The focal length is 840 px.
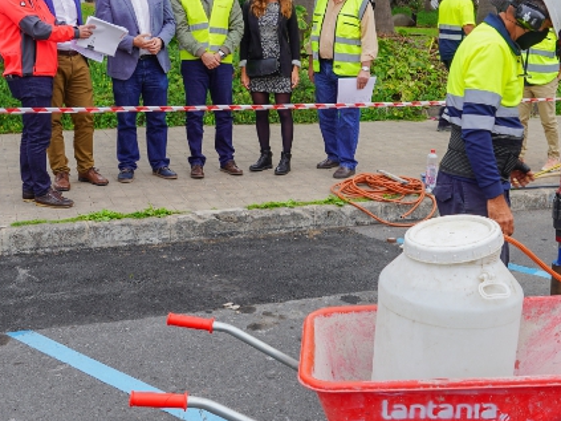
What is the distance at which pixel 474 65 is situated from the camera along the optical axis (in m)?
3.64

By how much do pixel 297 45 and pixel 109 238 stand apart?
2777 millimetres

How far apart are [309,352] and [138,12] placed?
521 cm

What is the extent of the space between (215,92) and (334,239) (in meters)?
2.09

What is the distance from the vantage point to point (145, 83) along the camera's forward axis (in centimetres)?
746

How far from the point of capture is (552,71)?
7.77 metres

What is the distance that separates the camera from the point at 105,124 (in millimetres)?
10483

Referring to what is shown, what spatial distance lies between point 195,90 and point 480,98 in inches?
174

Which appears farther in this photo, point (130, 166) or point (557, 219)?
point (130, 166)

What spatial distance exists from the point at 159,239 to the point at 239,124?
180 inches

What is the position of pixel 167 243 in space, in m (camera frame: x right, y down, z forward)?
(-0.84, 0.25, 6.37)

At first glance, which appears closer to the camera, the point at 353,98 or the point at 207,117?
the point at 353,98

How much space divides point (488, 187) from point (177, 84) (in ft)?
28.2

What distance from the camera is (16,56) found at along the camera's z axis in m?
6.36

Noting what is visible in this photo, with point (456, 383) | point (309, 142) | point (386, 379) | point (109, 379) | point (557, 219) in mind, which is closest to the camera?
point (456, 383)

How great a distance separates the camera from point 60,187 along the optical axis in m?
7.09

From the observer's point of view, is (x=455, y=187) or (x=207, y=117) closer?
(x=455, y=187)

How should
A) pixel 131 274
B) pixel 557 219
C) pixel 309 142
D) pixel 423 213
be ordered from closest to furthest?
pixel 557 219 → pixel 131 274 → pixel 423 213 → pixel 309 142

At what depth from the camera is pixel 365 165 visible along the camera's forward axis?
332 inches

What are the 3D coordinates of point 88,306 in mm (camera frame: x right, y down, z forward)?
(-1130, 561, 5068)

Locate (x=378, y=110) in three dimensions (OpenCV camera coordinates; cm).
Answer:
(137, -139, 1162)

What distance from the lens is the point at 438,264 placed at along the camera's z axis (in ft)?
8.72

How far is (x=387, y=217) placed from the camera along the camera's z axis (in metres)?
7.02
